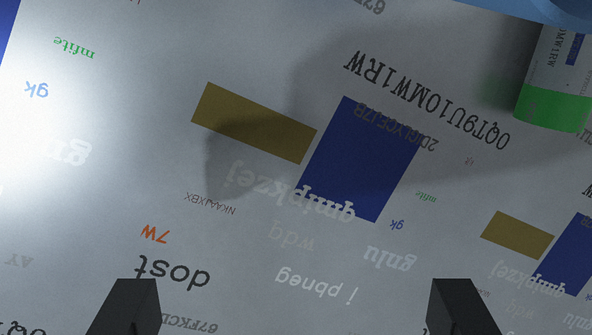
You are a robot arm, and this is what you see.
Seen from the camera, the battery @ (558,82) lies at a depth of 20 centimeters.
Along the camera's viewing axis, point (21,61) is 16 centimeters out.
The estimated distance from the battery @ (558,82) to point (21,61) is 23 centimeters.
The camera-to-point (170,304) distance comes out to 22 centimeters.
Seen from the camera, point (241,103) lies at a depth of 19 centimeters.
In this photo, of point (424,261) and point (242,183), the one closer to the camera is point (242,183).
